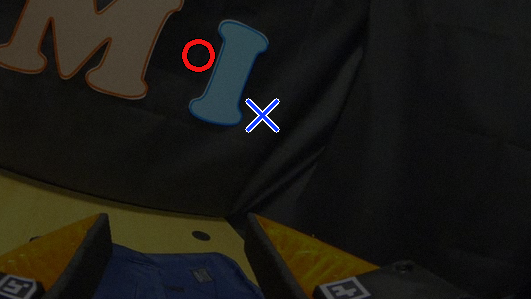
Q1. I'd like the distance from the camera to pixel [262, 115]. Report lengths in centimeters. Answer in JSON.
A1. {"answer_cm": 82.3}

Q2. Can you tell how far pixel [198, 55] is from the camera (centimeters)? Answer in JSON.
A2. {"answer_cm": 64.3}

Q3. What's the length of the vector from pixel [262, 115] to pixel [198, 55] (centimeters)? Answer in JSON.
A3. {"answer_cm": 27.7}

